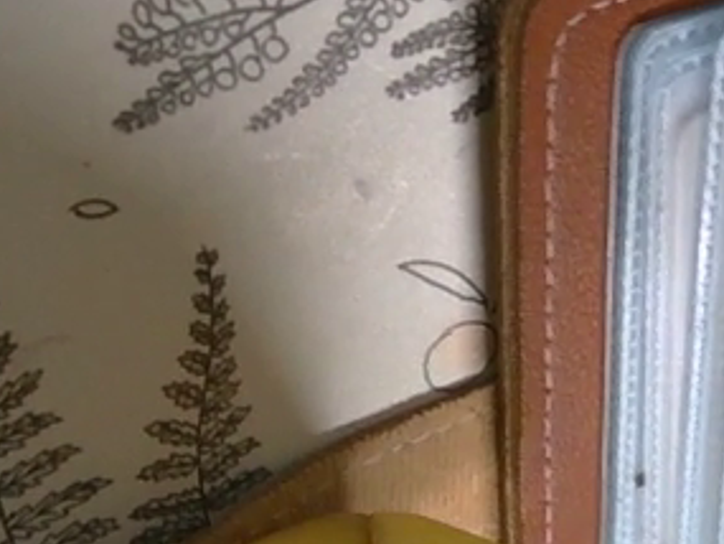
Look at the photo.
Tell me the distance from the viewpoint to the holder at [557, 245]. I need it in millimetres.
~89 mm.

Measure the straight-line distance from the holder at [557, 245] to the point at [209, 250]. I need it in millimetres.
~31 mm.

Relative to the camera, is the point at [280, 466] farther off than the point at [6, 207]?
Yes.

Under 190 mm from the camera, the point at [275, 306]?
Yes.

